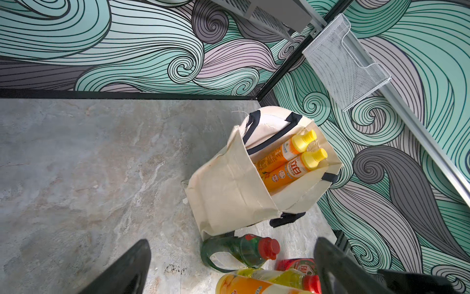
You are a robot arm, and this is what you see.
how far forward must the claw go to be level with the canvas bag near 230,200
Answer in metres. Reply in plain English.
Estimated 0.169 m.
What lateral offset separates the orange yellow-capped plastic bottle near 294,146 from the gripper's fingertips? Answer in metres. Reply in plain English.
0.184 m to the right, roughly.
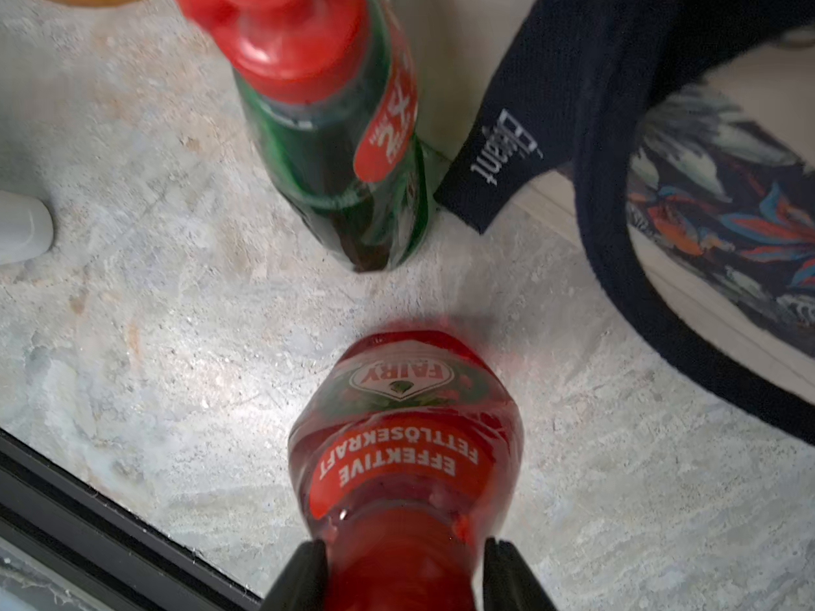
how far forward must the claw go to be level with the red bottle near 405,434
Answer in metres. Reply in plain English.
Estimated 0.028 m.
